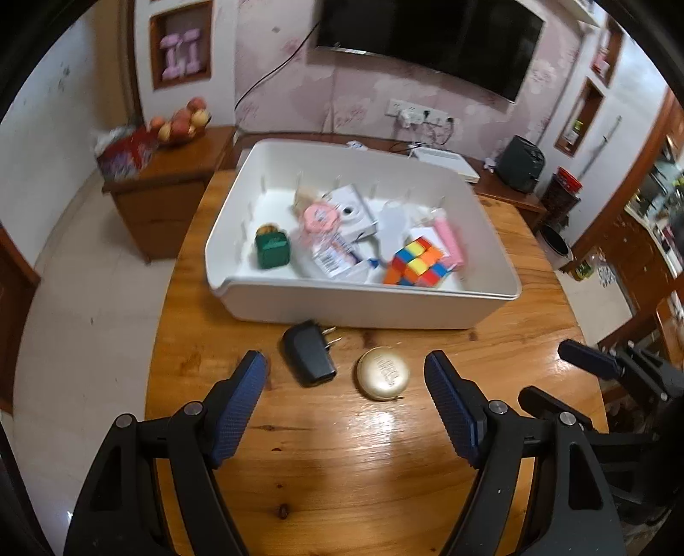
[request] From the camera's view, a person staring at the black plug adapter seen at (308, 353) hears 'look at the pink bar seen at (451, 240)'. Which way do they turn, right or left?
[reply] Right.
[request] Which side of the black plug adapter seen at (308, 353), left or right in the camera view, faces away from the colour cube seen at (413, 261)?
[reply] Left.
